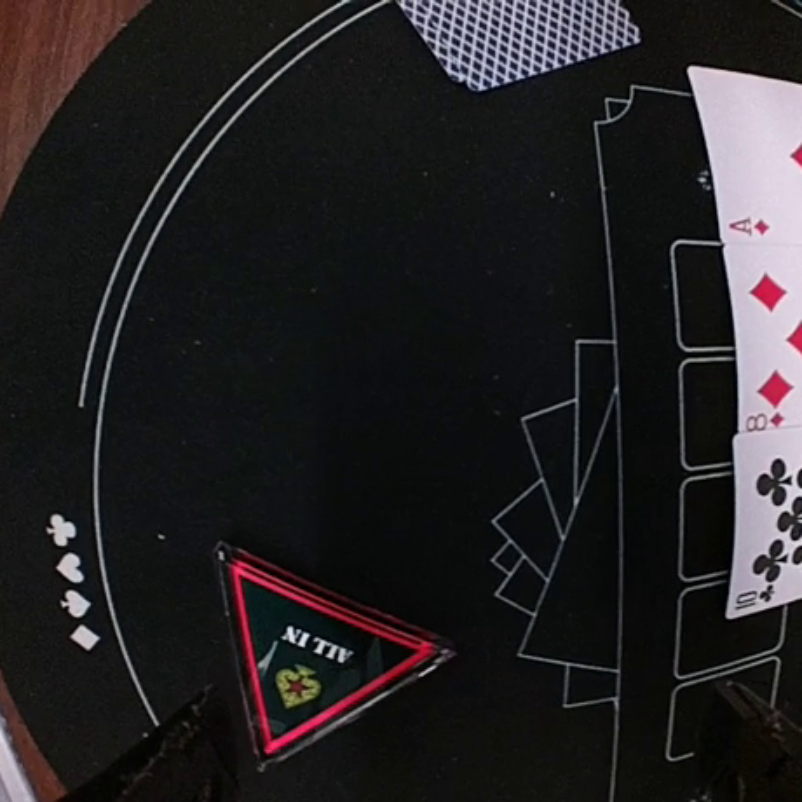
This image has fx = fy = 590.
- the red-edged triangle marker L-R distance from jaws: 4 cm left
